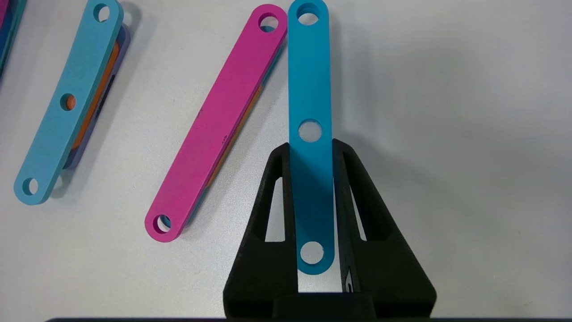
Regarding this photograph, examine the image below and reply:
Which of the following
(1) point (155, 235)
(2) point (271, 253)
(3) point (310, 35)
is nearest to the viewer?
(2) point (271, 253)

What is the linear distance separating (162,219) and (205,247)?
0.027 meters

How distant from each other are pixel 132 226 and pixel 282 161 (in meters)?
0.097

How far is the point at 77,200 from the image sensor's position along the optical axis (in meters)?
0.163

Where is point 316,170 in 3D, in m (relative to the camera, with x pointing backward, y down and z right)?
(-0.123, 0.002, 0.012)

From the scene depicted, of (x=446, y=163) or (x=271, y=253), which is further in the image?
(x=446, y=163)

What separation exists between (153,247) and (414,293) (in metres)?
0.135

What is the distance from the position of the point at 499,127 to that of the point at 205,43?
0.151 meters

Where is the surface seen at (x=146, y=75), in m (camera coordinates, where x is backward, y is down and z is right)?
(-0.160, -0.049, -0.078)

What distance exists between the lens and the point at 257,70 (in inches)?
5.49

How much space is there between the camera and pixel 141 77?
0.160m

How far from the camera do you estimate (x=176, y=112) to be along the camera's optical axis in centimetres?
15.7

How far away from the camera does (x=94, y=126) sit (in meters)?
0.163

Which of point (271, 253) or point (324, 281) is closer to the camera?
point (271, 253)

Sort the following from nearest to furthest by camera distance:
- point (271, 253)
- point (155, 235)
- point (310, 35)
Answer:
1. point (271, 253)
2. point (310, 35)
3. point (155, 235)

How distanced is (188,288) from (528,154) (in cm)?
17.8

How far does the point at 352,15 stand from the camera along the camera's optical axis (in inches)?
5.69

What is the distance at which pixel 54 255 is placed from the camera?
164 millimetres

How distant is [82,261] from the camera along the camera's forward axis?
161 millimetres

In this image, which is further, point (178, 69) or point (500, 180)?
point (178, 69)

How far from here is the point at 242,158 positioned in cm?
15.1

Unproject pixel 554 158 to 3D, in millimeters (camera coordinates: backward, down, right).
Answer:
(-130, -3, 120)
